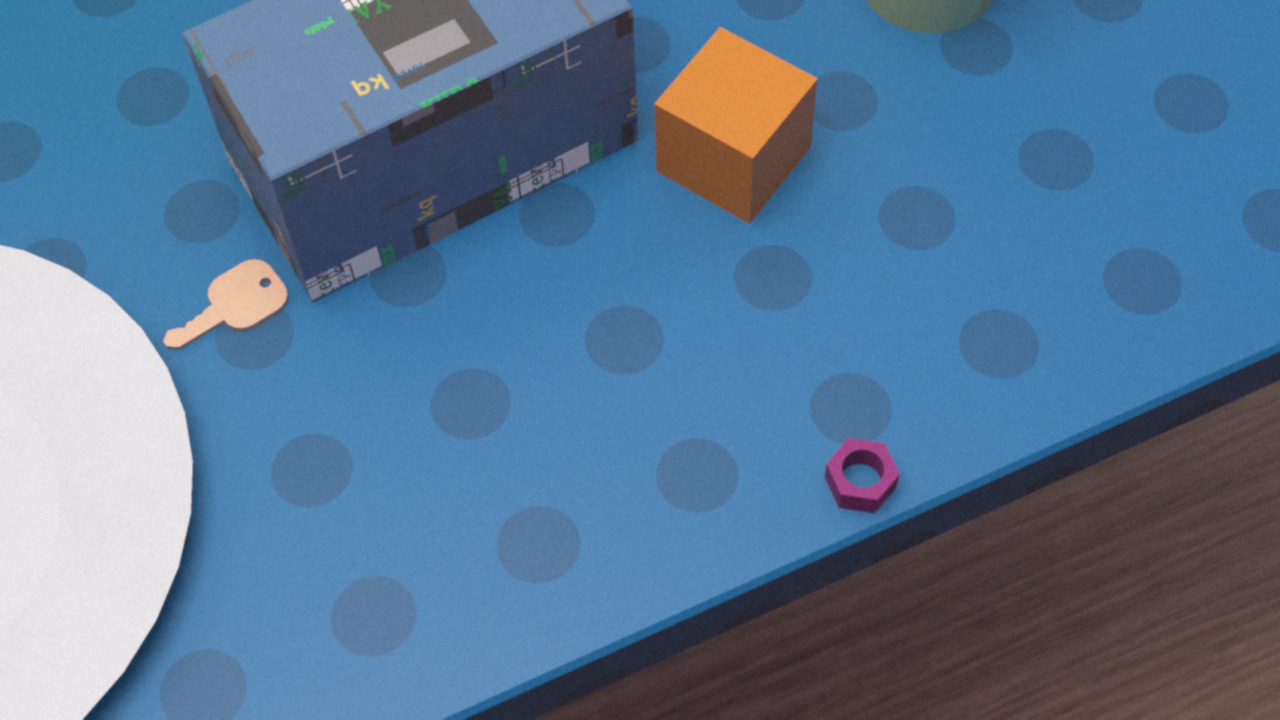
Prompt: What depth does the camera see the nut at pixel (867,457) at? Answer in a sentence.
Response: I'd say 57.6cm.

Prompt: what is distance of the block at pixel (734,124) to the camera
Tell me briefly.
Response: Somewhere near 59.9cm.

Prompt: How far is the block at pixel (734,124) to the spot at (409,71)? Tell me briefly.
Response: Just about 10.5cm.

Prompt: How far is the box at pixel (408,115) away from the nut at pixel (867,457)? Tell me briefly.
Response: roughly 17.3cm

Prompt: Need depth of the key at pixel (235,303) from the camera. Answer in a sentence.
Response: The key at pixel (235,303) sits about 61.1cm away.

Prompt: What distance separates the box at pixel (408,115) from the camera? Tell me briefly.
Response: About 56.3cm.

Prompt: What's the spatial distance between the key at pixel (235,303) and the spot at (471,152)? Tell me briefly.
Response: Roughly 9.3cm.

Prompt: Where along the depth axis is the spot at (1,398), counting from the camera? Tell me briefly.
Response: Close to 59.5cm.

